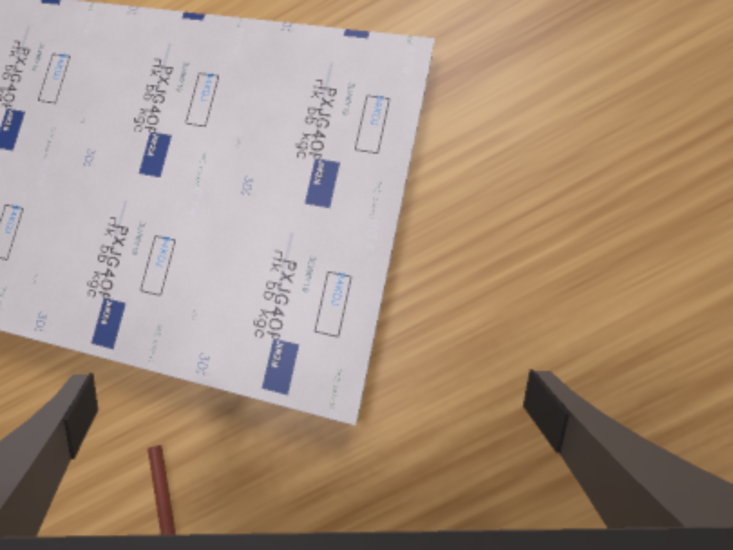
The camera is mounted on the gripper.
What depth would a depth sensor at the camera report for pixel (187, 223)?
19.2 centimetres
Tell me the distance from the viewpoint to the book at (163, 190).
19.4 centimetres
So is pixel (156, 38) further from the camera than 9 centimetres, would you say?
yes
How far back from the lens is pixel (574, 172)?
21.0 centimetres
Please compute the straight-line distance between pixel (156, 38) and the book at (163, 190).
6.6 centimetres
